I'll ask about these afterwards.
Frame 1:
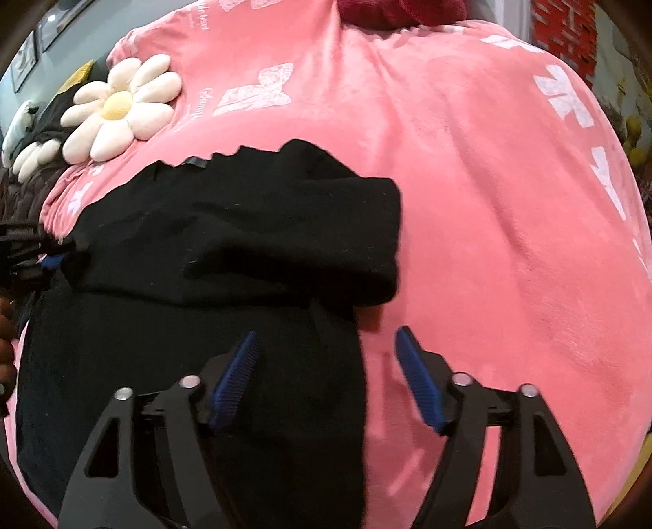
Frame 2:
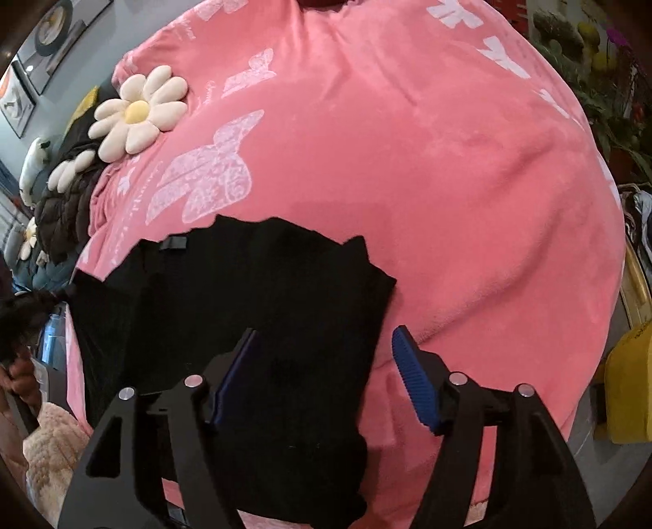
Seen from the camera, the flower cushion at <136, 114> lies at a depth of 0.695 m.
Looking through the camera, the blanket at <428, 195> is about 0.229 m away.
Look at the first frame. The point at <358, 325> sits 0.152 m from the camera.
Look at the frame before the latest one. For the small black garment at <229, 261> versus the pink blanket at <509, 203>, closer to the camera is the small black garment.
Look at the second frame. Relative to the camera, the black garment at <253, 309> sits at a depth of 0.179 m.
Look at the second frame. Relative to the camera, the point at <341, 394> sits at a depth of 0.151 m.
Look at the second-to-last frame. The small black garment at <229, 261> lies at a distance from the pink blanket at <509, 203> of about 0.264 m.
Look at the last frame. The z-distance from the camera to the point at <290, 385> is 0.153 m.
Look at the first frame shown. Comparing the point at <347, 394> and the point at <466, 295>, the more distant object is the point at <466, 295>.
